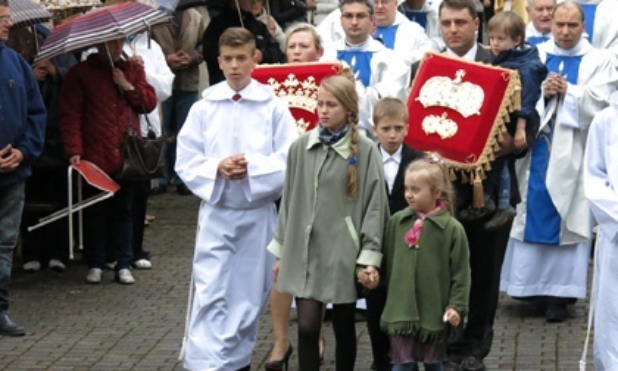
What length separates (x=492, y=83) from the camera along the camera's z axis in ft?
29.9

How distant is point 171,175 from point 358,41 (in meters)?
6.29

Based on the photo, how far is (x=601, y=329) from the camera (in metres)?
8.48

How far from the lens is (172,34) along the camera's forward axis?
1532 centimetres

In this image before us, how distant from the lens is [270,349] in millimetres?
10160

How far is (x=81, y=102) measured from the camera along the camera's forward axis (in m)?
12.0

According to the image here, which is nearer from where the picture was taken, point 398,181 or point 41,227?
point 398,181

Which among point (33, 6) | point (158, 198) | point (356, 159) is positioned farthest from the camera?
point (158, 198)

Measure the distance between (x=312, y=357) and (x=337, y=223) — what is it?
0.66 meters

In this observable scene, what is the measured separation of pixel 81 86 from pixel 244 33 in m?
3.30

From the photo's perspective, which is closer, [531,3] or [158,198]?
[531,3]

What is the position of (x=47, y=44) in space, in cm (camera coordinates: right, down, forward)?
(-176, -95, 1151)

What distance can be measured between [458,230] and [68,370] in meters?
2.76

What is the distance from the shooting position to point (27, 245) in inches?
508

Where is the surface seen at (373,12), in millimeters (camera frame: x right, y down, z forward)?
(413, -1117, 10964)

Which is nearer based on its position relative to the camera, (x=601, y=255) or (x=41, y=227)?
(x=601, y=255)

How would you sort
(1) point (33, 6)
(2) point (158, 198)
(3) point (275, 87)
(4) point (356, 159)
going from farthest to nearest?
(2) point (158, 198) > (1) point (33, 6) > (3) point (275, 87) > (4) point (356, 159)

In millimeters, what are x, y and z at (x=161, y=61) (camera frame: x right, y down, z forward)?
(-1178, -991, 13590)

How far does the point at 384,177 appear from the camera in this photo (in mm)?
8430

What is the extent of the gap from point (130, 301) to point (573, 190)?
3.11 m

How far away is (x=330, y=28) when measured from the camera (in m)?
11.7

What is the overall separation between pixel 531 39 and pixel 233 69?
376 centimetres

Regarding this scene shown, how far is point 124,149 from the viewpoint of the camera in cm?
1210
